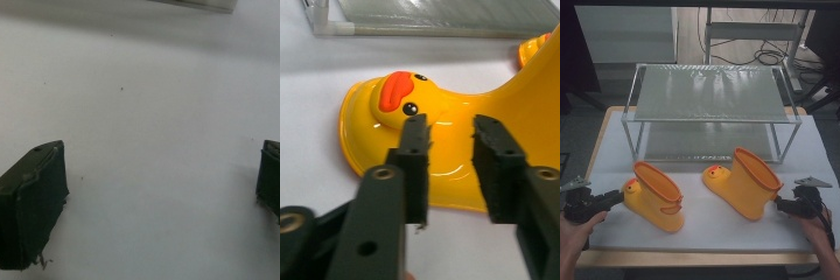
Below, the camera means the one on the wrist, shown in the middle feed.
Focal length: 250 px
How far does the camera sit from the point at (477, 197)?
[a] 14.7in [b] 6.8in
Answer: b
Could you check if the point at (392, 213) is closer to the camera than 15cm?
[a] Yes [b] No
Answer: a
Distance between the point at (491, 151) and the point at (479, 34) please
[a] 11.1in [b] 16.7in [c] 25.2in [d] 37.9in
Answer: a
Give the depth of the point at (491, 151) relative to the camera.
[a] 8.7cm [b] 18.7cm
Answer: a
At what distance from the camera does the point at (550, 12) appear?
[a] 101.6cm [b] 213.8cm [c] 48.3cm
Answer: c
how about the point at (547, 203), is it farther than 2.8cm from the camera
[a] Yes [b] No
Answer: a
